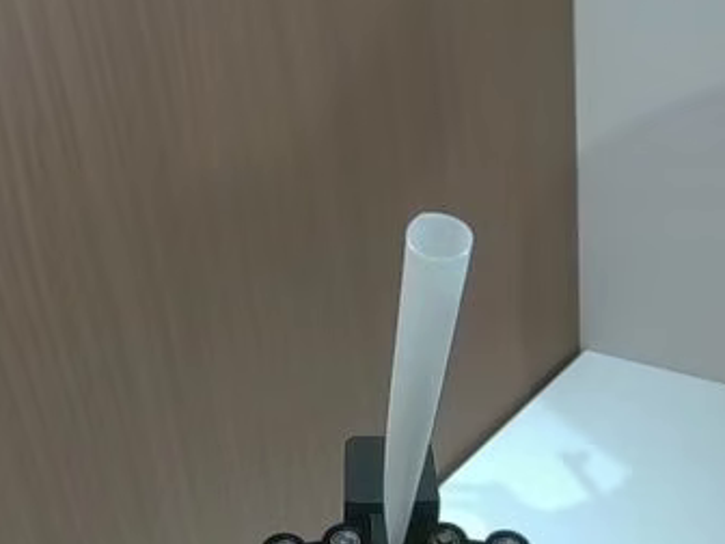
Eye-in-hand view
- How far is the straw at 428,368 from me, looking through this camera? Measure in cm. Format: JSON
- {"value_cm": 13.8}
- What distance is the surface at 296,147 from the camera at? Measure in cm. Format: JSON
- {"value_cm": 45.4}
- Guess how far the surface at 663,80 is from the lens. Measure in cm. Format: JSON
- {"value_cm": 64.5}
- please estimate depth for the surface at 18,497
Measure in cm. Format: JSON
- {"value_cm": 36.0}
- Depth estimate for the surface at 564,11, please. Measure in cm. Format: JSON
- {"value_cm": 65.2}
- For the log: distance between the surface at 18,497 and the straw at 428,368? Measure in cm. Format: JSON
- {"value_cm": 28.5}
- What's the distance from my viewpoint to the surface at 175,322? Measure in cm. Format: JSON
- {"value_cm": 41.2}
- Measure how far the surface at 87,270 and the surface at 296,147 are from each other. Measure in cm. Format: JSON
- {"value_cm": 13.8}
